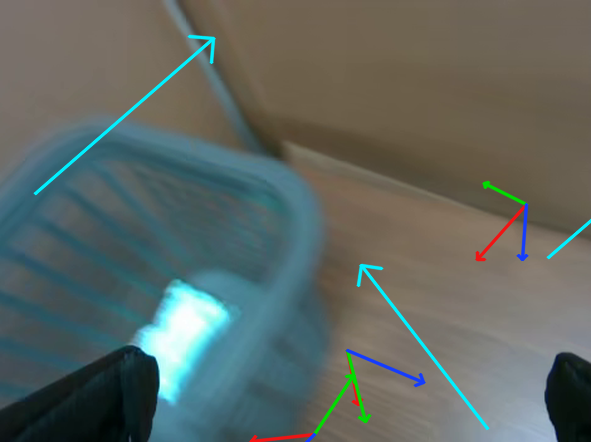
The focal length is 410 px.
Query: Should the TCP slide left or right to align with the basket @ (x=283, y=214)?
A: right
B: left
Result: B
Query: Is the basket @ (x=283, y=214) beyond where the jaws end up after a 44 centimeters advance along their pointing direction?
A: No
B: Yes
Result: A
